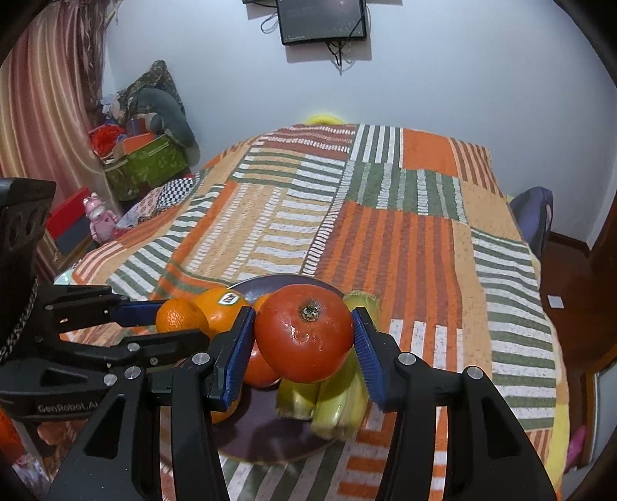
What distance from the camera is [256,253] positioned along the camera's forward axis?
31.9 centimetres

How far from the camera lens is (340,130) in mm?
479

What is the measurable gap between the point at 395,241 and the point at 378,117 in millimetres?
991

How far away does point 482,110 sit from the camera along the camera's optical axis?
0.74m

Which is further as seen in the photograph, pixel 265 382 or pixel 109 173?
pixel 109 173

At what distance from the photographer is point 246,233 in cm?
34.7

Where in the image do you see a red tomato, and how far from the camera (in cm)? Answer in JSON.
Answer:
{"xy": [304, 333], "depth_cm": 9.5}

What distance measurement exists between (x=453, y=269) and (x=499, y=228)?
161 mm

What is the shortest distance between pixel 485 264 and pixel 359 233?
187 mm

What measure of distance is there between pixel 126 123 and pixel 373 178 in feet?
5.27

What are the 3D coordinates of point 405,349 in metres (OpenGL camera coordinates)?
(0.094, -0.085, -0.189)

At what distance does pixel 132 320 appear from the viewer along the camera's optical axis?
13.2 centimetres

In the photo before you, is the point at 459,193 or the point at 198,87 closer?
the point at 459,193

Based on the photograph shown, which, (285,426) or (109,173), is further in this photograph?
(109,173)

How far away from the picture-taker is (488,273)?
0.795 feet

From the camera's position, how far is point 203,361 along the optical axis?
0.242 feet

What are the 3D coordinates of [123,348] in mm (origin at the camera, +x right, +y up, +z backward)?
(-88, -46, -87)

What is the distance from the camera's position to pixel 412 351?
0.19 metres

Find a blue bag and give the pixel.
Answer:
[534,216]

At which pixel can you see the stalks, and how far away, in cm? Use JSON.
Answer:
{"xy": [339, 397], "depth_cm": 12.8}
